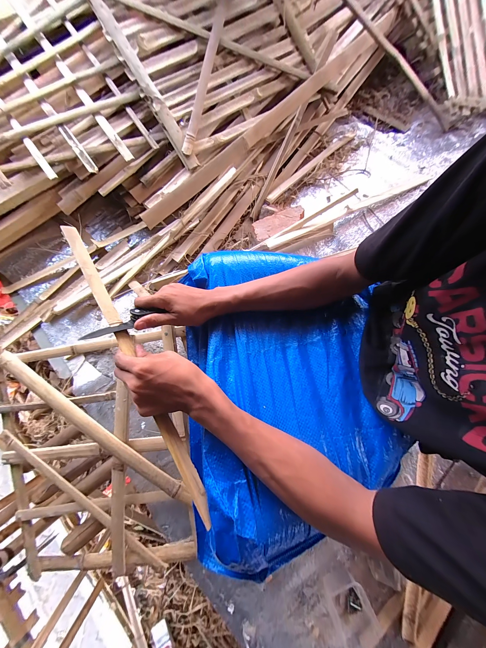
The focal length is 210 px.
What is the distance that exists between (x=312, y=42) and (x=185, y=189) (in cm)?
62.4

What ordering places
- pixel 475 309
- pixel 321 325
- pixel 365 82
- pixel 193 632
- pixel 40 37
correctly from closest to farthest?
1. pixel 475 309
2. pixel 321 325
3. pixel 40 37
4. pixel 365 82
5. pixel 193 632

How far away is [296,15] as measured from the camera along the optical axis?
1.944 feet

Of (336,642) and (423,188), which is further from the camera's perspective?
(423,188)

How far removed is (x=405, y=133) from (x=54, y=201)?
1078 mm

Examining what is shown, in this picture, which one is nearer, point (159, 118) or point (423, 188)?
point (159, 118)

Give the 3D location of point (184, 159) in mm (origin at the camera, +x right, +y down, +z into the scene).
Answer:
(-150, -422, 529)

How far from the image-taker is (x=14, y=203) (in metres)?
0.554

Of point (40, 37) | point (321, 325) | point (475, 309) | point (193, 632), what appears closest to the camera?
point (475, 309)

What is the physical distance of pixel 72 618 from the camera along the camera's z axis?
1.408 meters

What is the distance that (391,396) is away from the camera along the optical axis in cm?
32.4

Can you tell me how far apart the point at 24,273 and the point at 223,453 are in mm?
781

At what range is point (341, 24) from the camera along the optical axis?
61.3cm

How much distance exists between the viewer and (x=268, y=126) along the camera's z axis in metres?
0.568

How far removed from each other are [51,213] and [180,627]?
1.555 meters

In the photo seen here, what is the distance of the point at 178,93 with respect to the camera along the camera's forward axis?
53.1 cm

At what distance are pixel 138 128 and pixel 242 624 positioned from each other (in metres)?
1.179

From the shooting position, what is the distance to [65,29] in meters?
0.526

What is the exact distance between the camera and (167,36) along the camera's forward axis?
1.716 ft

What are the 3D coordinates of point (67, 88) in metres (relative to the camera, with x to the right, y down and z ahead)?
(-0.439, -0.587, 0.515)

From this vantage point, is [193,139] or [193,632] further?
[193,632]

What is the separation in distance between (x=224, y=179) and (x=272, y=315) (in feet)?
1.405

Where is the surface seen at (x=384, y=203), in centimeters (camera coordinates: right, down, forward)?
(40.3, -34.4, 58.8)
